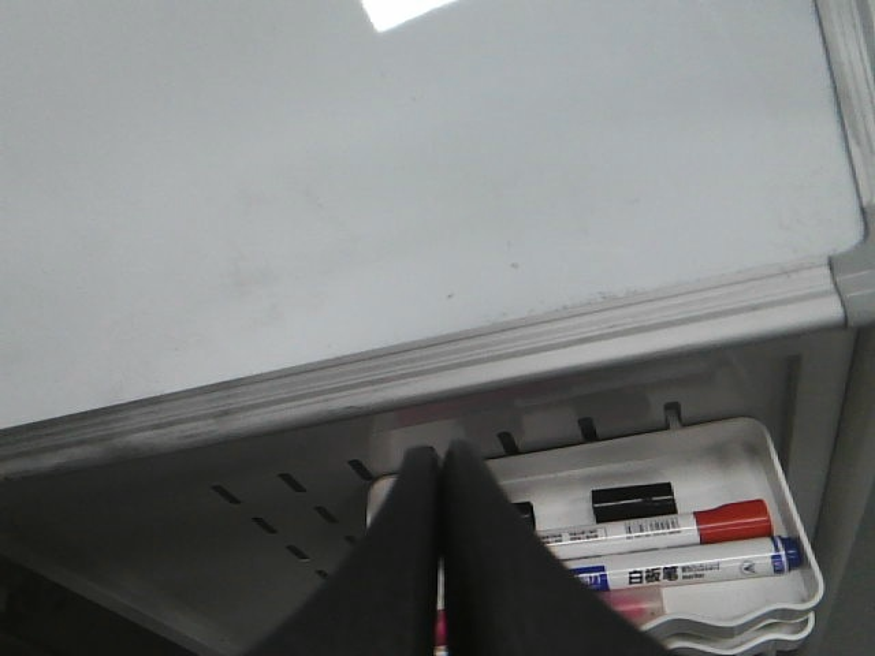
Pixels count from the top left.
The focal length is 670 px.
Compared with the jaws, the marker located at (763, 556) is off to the right.
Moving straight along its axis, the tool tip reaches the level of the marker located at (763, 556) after 135 millimeters.
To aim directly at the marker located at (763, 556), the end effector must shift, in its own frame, down.
